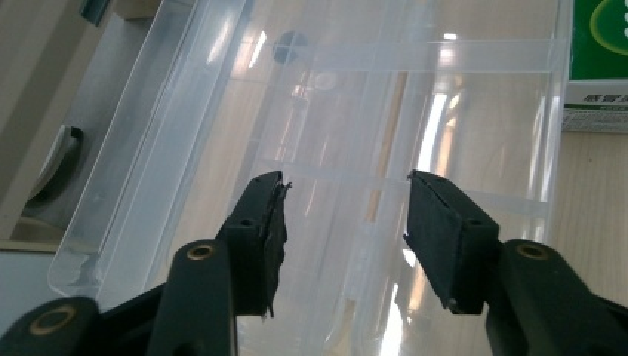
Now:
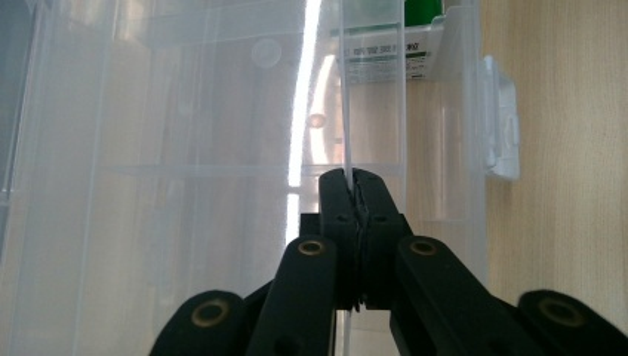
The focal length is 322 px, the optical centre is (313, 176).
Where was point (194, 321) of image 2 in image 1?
on the gripper
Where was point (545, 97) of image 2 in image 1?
out of view
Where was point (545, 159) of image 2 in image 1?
out of view
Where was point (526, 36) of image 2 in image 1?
out of view
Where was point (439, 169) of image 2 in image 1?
out of view
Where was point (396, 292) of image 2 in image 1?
on the gripper
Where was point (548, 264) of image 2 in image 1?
out of view
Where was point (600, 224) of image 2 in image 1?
out of view
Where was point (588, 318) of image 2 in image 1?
on the gripper
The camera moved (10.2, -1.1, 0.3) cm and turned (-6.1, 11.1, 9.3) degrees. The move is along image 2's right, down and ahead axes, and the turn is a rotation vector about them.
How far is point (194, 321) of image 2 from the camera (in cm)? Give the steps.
Match in image 1: it moves with the camera, so can't triangulate
Estimated depth ~ 5.6 cm
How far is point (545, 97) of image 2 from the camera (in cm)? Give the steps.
Match in image 1: out of view, so can't triangulate
Estimated depth ~ 25.7 cm
